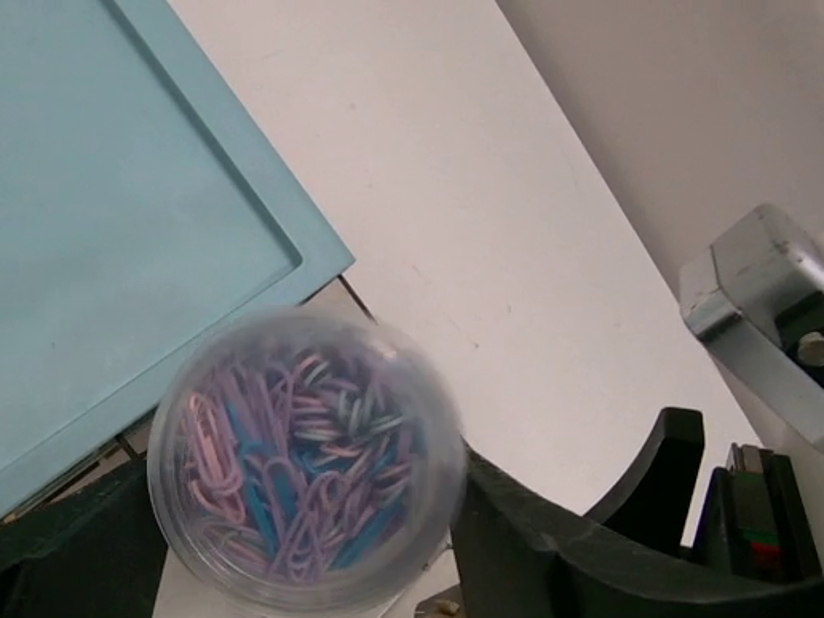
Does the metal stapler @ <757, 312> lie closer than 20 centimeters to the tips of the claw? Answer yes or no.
Yes.
